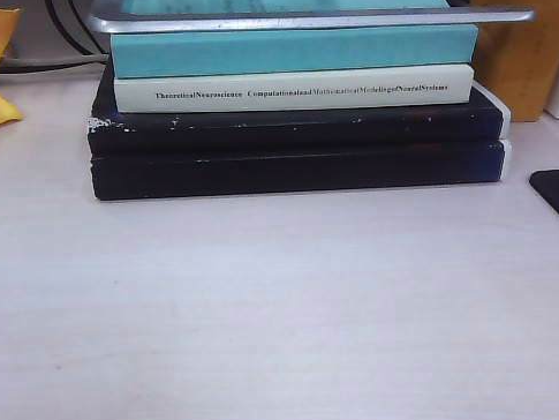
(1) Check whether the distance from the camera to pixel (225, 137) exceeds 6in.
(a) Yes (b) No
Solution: a
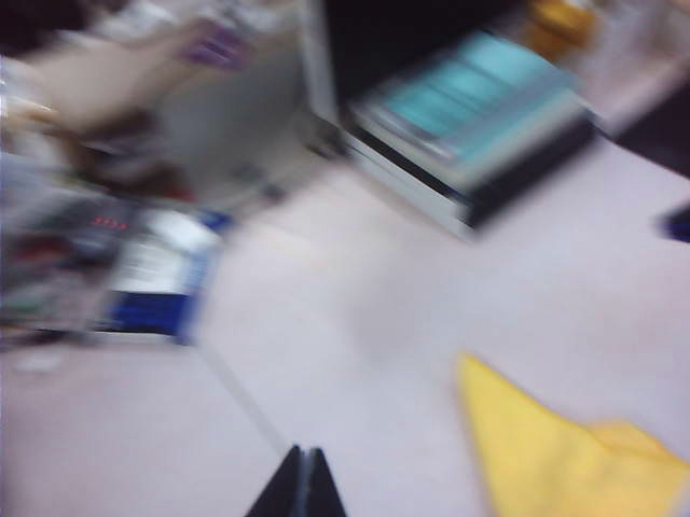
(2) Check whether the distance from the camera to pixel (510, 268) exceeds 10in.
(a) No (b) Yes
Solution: b
